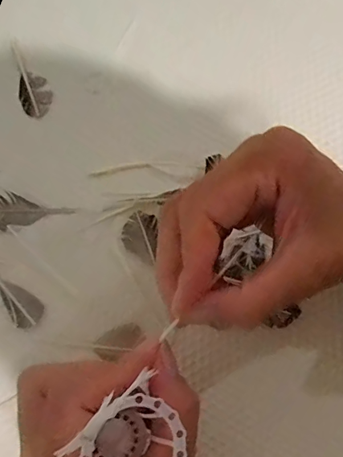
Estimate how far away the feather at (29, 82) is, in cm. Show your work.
Edge pixels: (11, 44), (45, 115)
True size ≈ 5.3 cm
Size in pixels = √((45 - 11)² + (115 - 44)²) = 79 px
Focal length ≈ 420 px
Depth = focal length × true size / size in pixels = 420 × 5.3 / 79 = 28.2 cm
